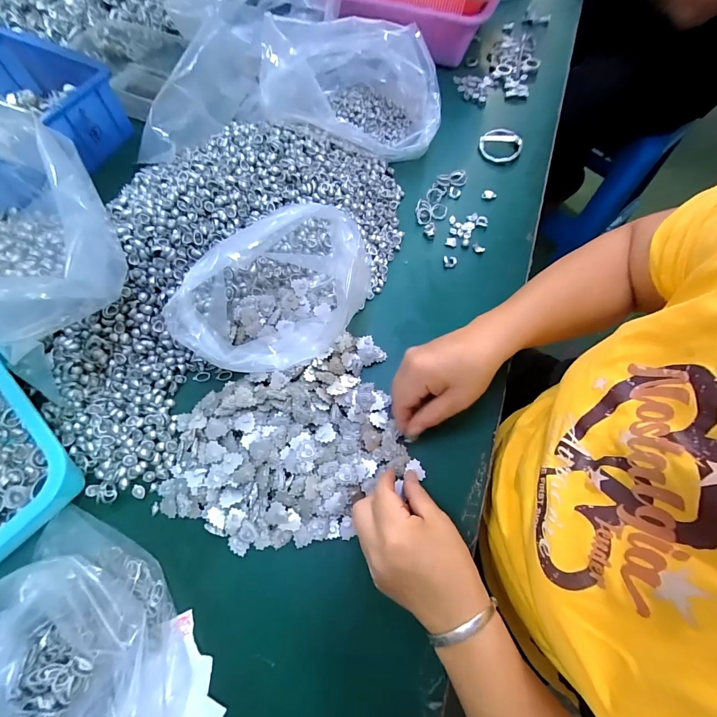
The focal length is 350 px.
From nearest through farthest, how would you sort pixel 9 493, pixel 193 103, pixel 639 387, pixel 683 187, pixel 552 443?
pixel 639 387 < pixel 552 443 < pixel 9 493 < pixel 193 103 < pixel 683 187

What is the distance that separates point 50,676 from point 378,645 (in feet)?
0.797

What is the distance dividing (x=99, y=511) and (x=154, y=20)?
770mm

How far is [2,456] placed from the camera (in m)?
0.339

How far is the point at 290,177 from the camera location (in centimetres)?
42.9

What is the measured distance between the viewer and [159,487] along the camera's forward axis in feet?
1.096

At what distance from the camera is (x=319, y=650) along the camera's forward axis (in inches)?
11.53

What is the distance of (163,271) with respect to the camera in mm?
372

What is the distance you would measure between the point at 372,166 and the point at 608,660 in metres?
0.520

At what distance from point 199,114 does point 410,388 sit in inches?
17.37

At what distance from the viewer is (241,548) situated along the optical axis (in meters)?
0.312

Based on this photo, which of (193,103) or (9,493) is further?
(193,103)

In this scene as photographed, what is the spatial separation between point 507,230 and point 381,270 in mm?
177

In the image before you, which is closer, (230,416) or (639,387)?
(639,387)

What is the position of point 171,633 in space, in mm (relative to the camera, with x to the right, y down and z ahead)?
(-154, 227, 289)

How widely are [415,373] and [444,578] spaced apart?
0.150 m

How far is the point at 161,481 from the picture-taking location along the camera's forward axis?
1.102 feet

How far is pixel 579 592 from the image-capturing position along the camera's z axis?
203mm

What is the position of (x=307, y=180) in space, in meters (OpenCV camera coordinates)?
(-0.063, -0.219, 0.433)

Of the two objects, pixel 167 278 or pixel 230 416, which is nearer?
pixel 230 416

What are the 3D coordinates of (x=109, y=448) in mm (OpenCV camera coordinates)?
(-241, 88, 341)

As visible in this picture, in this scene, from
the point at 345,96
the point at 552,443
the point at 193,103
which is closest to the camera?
the point at 552,443

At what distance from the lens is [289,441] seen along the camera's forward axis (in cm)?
32.5
